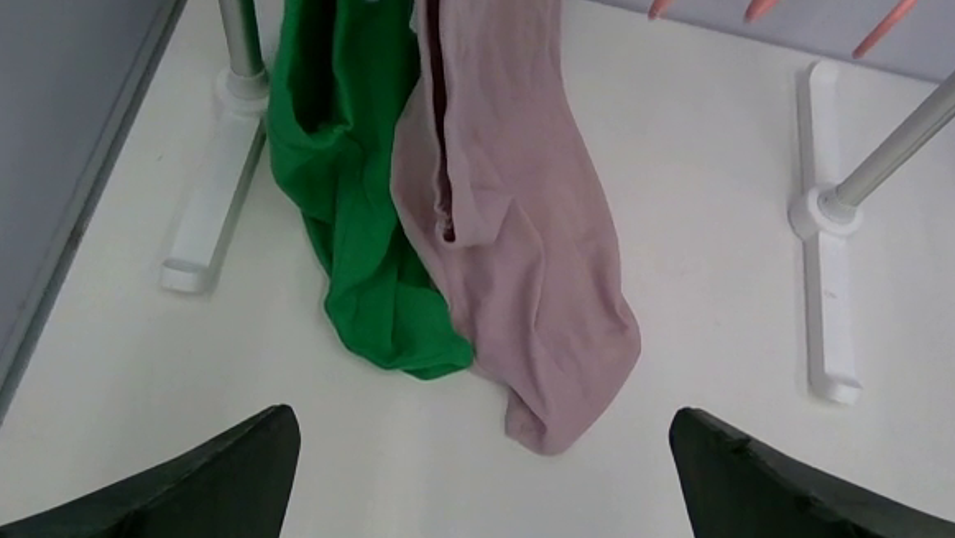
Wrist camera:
Question: From where this photo was taken, how far away is the mauve fabric at pixel column 498, row 196?
Answer: That's 18.7 inches.

